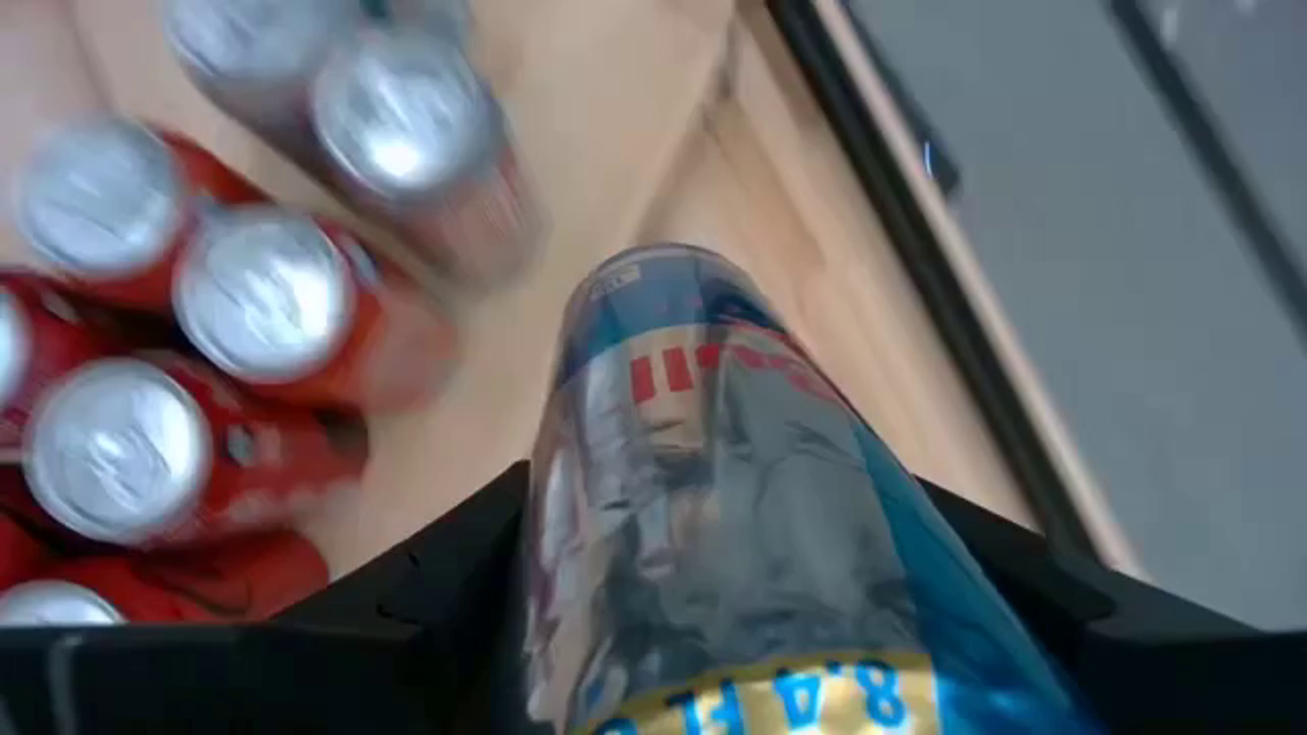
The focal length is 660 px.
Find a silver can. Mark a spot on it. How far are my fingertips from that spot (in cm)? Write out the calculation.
Where the fingertips would meet: at (713, 484), depth ≈ 10.9 cm
Silver can: at (411, 125), depth ≈ 22.0 cm
Forward = object depth - fingertip depth = 22.0 - 10.9 = 11.1 cm
Right of the fingertips ≈ -9.0 cm
Down from the fingertips ≈ -10.1 cm
Straight-line distance = √(forward² + right² + down²) = √(11.1² + (-9.0)² + (-10.1)²) = 17.5 cm
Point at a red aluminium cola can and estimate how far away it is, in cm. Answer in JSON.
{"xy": [229, 582], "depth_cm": 24.8}
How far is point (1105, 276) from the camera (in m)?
1.236
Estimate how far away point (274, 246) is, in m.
0.216
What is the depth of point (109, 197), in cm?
21.9
